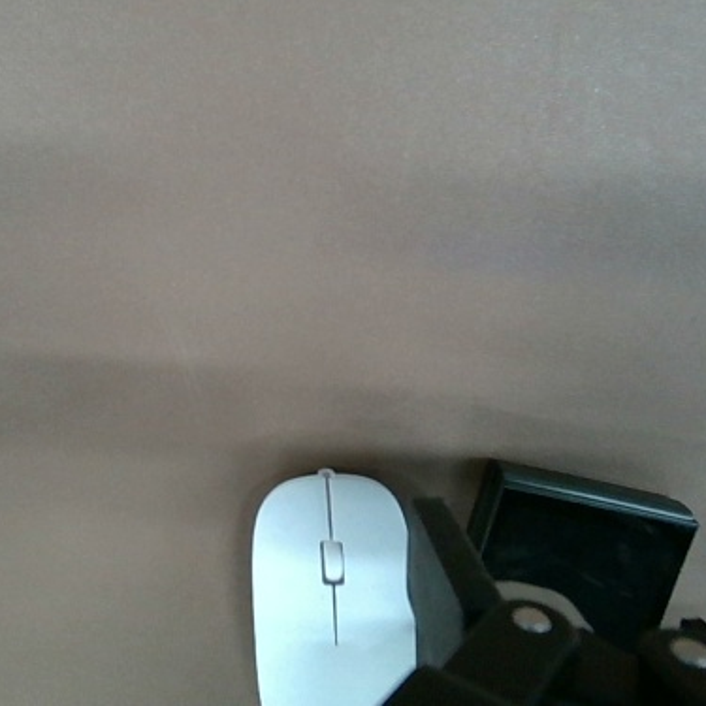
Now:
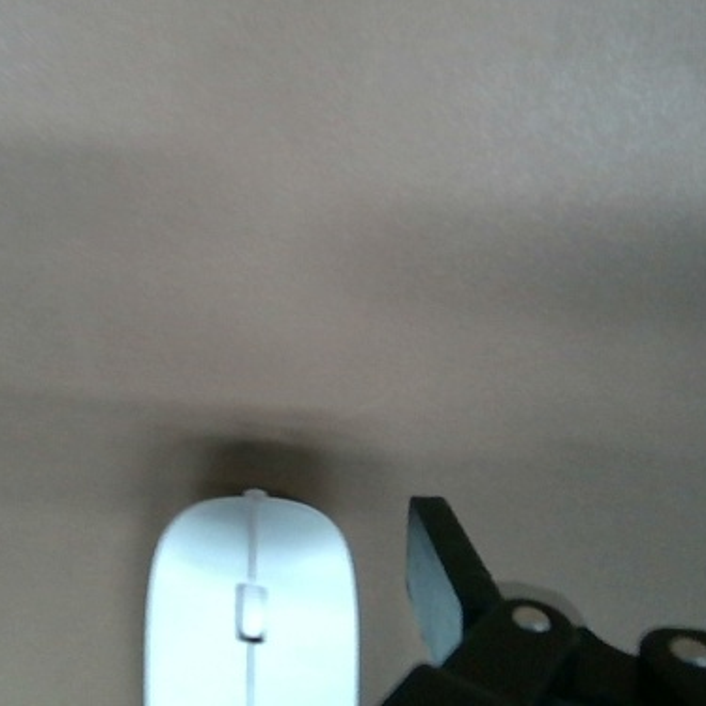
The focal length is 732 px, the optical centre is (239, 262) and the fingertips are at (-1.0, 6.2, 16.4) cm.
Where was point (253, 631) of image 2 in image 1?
[334, 576]
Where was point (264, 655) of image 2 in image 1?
[344, 594]
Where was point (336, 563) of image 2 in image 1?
[396, 522]
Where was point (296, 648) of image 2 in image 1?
[372, 588]
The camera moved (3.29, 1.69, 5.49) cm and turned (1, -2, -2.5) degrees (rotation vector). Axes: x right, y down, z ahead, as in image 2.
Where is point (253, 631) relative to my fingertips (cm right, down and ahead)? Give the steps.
In image 1: (334, 576)
Lens distortion: small
Without the rotation = (334, 576) rotated by (-1, 2, 2.5) degrees = (347, 597)
Shift in x = 347 - 253 = 94 px
Pixels from centre = 347 - 239 = 108 px
Depth = (focal length * move right - pixels from centre * move ahead) / shift = (732 * 3.29 - 108 * 5.49) / 94 = (2408.28 - 592.92) / 94 = 1815.36 / 94 = 19.3 cm
Right of the camera = (x - centre x) * depth / focal length = (253 - 239) * 19.3 / 732 = 0.4 cm
Down from the camera = (y - centre y) * depth / focal length = (631 - 262) * 19.3 / 732 = 9.7 cm
Offset = (right, down, depth) - fingertips = (0.4, 9.7, 19.3) - (-1.0, 6.2, 16.4) = (1.4, 3.5, 2.9) cm
Between the fingers? no
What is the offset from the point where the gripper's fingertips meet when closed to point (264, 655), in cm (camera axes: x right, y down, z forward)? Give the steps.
In image 1: (344, 594)
Lens distortion: small
Without the rotation = (344, 594) rotated by (-1, 2, 2.5) degrees = (356, 616)
Shift in x = 356 - 264 = 92 px
Pixels from centre = 356 - 239 = 117 px
Depth = (focal length * move right - pixels from centre * move ahead) / shift = (732 * 3.29 - 117 * 5.49) / 92 = (2408.28 - 642.33) / 92 = 1765.95 / 92 = 19.2 cm
Right of the camera = (x - centre x) * depth / focal length = (264 - 239) * 19.2 / 732 = 0.7 cm
Down from the camera = (y - centre y) * depth / focal length = (655 - 262) * 19.2 / 732 = 10.3 cm
Offset = (right, down, depth) - fingertips = (0.7, 10.3, 19.2) - (-1.0, 6.2, 16.4) = (1.7, 4.1, 2.8) cm
Between the fingers? no
